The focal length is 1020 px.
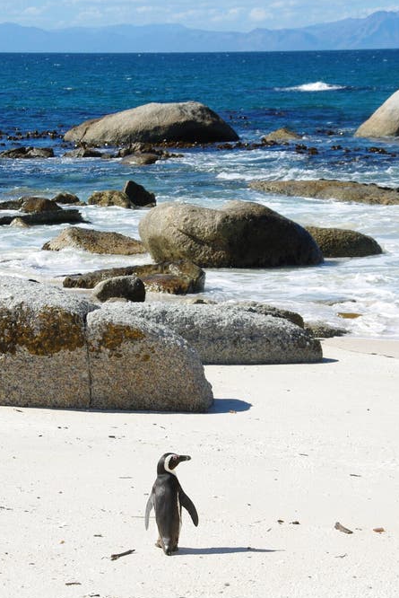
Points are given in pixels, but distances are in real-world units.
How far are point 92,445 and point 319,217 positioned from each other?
15845 millimetres

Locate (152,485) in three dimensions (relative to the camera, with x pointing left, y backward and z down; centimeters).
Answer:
(23, -499, 91)

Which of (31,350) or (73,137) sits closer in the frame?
(31,350)

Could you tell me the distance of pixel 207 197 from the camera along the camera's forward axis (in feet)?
81.2

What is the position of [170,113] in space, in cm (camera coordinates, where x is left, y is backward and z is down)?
(105, -3743, -678)

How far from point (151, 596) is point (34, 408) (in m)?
3.29

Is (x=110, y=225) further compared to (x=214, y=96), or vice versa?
(x=214, y=96)

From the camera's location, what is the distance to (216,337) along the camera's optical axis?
9.33 meters

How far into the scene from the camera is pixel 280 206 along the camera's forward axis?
23.1 metres

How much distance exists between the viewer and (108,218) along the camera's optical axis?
2148 centimetres

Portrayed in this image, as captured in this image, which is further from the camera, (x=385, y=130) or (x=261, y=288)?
(x=385, y=130)

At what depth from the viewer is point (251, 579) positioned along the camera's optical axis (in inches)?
161

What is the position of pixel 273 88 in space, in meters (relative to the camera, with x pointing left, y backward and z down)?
(-5.23, -72.04, -14.78)

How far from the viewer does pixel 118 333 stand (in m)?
7.18

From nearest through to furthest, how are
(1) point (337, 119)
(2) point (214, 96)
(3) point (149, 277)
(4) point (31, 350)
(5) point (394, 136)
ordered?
(4) point (31, 350)
(3) point (149, 277)
(5) point (394, 136)
(1) point (337, 119)
(2) point (214, 96)

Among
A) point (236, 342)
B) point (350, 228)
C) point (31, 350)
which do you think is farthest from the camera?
point (350, 228)

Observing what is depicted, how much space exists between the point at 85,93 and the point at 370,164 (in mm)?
40265

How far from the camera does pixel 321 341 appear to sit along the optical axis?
11.1 meters

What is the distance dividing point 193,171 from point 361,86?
153 ft

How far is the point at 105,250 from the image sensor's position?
1701 centimetres

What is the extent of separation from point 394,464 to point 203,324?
3.42 metres

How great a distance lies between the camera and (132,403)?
724 centimetres

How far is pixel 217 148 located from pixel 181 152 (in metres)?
1.65
